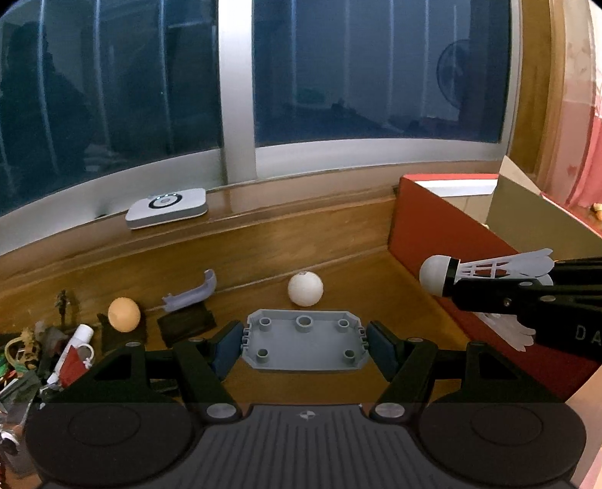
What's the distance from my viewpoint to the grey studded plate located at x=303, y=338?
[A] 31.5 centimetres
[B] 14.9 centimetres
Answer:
B
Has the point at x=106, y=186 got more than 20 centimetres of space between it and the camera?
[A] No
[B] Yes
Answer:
B
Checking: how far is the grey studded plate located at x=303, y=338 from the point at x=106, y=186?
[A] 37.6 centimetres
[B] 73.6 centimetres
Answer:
A
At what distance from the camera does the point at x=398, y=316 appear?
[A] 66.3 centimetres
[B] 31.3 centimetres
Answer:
B
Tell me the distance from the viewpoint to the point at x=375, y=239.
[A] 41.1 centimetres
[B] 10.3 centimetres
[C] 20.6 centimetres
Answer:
A
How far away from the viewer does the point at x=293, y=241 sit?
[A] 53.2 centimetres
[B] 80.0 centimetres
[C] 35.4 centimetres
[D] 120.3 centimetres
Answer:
C
